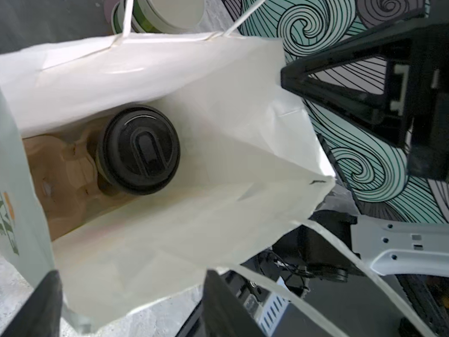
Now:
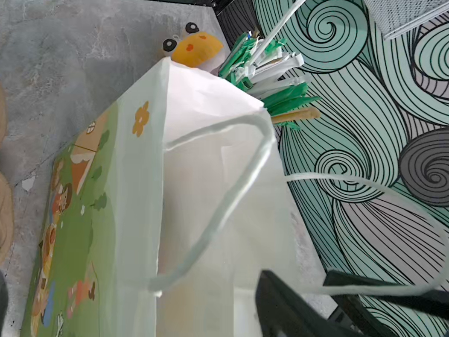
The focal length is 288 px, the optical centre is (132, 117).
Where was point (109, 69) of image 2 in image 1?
out of view
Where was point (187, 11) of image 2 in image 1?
out of view
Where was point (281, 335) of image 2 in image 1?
on the gripper
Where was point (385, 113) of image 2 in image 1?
out of view
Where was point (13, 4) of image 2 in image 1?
out of view
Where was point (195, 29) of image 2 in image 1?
out of view
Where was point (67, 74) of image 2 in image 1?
out of view
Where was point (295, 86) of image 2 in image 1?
out of view
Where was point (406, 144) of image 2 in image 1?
out of view
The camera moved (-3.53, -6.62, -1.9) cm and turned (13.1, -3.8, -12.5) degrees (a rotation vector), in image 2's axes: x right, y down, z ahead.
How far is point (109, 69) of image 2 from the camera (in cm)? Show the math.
Same point in image 1: out of view, so can't triangulate
Depth by eye ≈ 52.3 cm
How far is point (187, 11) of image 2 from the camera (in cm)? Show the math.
Same point in image 1: out of view, so can't triangulate
Depth by eye ≈ 71.1 cm
